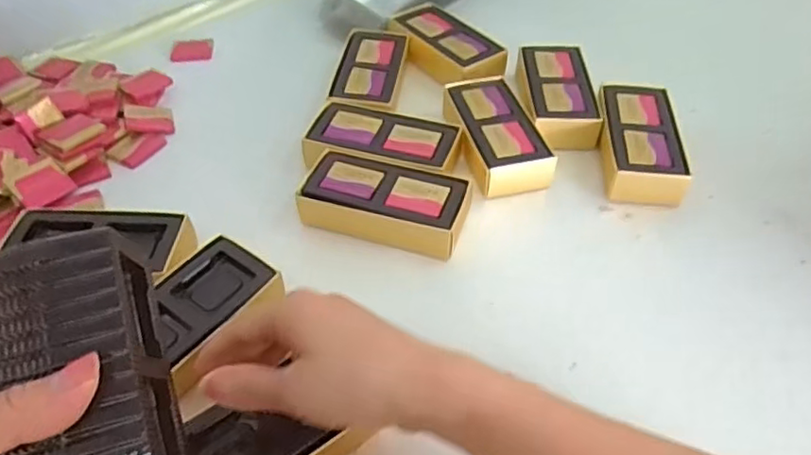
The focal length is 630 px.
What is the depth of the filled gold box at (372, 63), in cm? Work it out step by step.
Edge pixels: (375, 30), (365, 104)
True span ≈ 6.7 cm
Span in the image = sqrt((375 - 365)^2 + (104 - 30)^2) = 75 px
Depth = focal length * true span / span in the image = 630 * 6.7 / 75 = 56.3 cm
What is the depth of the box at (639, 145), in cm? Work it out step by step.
Edge pixels: (642, 85), (642, 204)
True span ≈ 9.6 cm
Span in the image = 204 - 85 = 119 px
Depth = focal length * true span / span in the image = 630 * 9.6 / 119 = 50.8 cm
